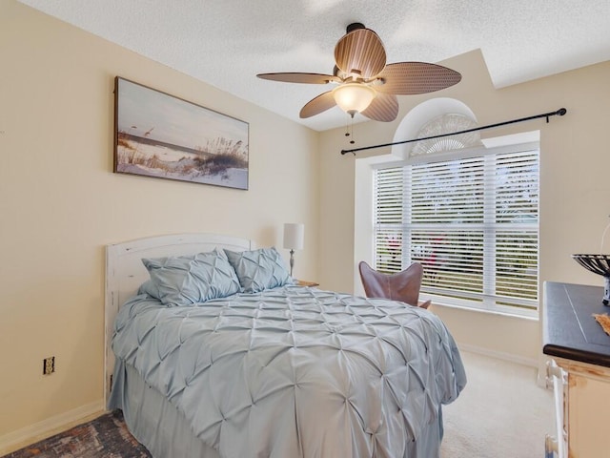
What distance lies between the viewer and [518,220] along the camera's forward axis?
3305mm

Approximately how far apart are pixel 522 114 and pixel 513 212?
0.99 meters

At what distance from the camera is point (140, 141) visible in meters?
2.55

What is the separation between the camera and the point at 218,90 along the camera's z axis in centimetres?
318

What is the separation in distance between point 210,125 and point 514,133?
2.86 metres

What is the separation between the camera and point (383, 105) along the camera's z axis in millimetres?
2316

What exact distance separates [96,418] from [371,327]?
2.02 m

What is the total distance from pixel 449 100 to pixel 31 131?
362 cm

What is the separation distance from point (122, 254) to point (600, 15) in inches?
143

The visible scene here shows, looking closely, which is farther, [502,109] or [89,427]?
[502,109]

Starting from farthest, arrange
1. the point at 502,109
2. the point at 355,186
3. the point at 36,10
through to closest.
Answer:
the point at 355,186 → the point at 502,109 → the point at 36,10

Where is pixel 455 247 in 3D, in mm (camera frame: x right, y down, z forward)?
(1749, 216, 3705)

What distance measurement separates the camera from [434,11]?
2.02m

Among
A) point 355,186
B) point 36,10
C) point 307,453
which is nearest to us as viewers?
point 307,453

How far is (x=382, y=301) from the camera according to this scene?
233 centimetres

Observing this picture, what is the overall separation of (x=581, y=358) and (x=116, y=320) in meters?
2.57

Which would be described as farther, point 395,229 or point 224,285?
point 395,229

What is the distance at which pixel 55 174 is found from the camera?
2.15 meters

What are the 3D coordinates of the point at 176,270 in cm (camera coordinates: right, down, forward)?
(-93, 30, 230)

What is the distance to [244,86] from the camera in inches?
123

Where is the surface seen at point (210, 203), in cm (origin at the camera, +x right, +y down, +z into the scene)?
(-93, -25, 312)

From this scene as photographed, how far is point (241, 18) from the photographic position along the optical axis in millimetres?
2121

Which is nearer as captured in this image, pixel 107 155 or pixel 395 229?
pixel 107 155
